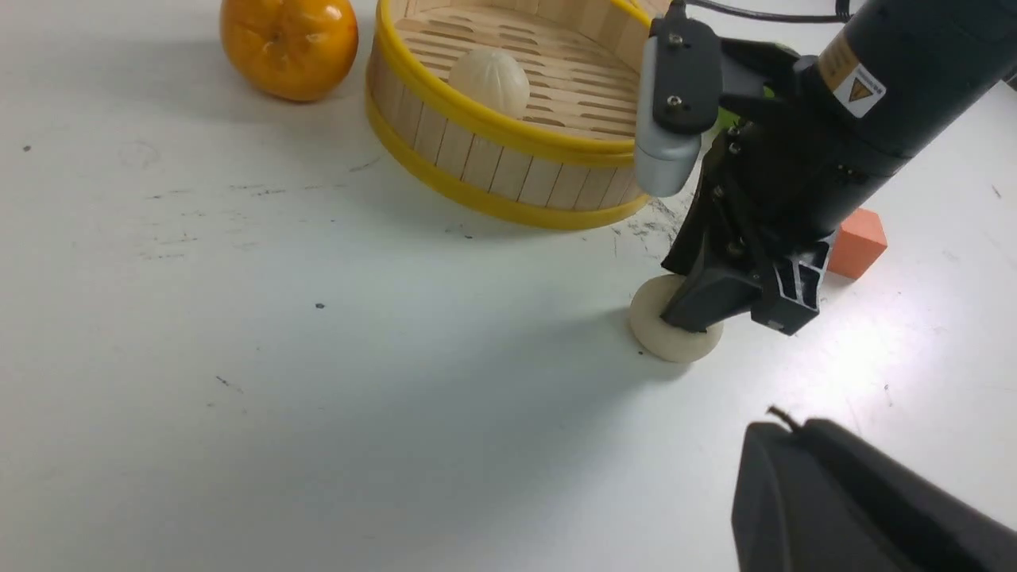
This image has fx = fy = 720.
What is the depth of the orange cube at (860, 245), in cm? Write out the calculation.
Real size ≈ 5.0 cm
Endpoints: (849, 278), (872, 211)
Apparent size = √((872 - 849)² + (278 - 211)²) = 71 px
Depth = focal length · real size / apparent size = 720 · 5.0 / 71 = 50.7 cm
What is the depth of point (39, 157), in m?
0.382
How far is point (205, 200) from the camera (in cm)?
39.4
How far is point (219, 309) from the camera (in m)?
0.352
